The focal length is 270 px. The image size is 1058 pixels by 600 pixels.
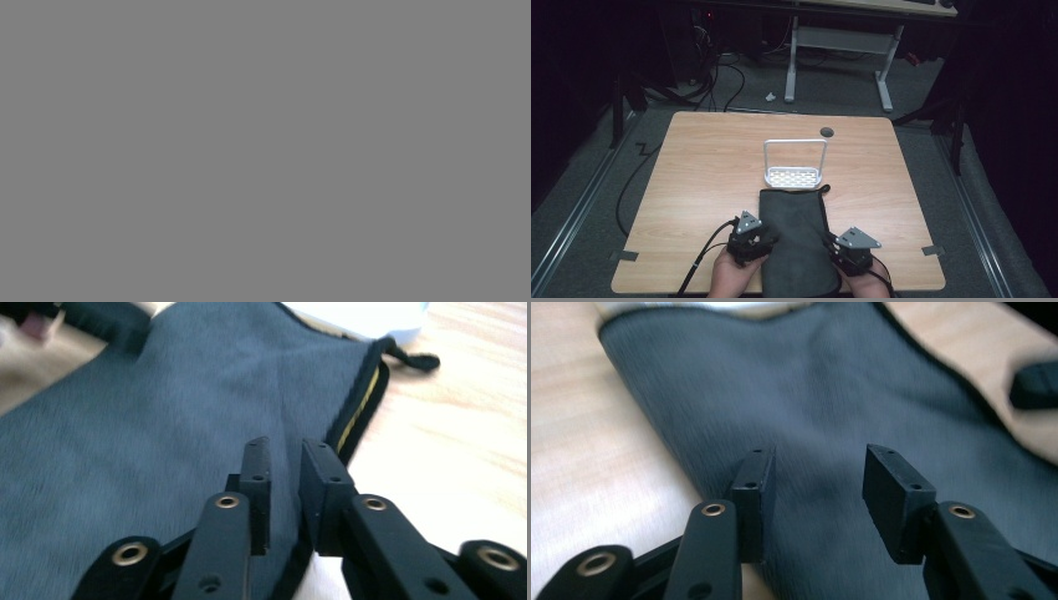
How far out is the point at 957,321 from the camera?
31.8 cm

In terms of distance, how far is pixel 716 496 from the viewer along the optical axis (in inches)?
3.93

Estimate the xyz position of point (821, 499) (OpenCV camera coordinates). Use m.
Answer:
(0.011, 0.021, 0.115)

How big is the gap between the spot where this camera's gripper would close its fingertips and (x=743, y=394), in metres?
0.055

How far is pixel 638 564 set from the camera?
0.059 m

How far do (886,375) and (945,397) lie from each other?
44 millimetres

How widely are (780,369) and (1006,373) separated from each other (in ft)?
0.819

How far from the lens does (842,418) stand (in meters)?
0.163

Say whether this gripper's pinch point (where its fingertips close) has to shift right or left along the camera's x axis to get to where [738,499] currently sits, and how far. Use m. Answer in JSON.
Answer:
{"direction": "left", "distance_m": 0.025}

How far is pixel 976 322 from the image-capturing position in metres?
0.330

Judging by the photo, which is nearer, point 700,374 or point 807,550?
point 807,550

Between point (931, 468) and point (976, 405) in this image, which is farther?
point (976, 405)

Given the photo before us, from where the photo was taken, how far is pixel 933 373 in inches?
7.63

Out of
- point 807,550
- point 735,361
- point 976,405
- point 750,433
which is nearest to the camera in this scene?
point 807,550

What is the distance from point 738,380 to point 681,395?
0.034m

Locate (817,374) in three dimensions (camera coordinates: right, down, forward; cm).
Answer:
(1.5, -5.0, 17.5)

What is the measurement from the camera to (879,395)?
0.179 metres

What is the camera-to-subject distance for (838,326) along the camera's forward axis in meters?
0.197

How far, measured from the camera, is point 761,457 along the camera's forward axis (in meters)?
0.090

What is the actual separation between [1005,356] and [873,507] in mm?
315

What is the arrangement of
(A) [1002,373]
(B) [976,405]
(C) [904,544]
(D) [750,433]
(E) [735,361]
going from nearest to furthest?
(C) [904,544]
(D) [750,433]
(E) [735,361]
(B) [976,405]
(A) [1002,373]

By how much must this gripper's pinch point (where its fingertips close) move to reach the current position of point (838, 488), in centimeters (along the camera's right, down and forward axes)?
(1.0, 1.0, 0.9)

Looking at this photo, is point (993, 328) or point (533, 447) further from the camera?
point (993, 328)

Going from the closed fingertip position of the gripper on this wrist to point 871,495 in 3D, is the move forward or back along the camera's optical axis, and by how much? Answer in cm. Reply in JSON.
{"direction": "back", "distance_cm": 1.9}

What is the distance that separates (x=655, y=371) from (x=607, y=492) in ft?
0.188

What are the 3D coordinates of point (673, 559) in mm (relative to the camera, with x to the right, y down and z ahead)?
(-29, 26, 64)

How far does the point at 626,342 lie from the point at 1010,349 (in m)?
0.381
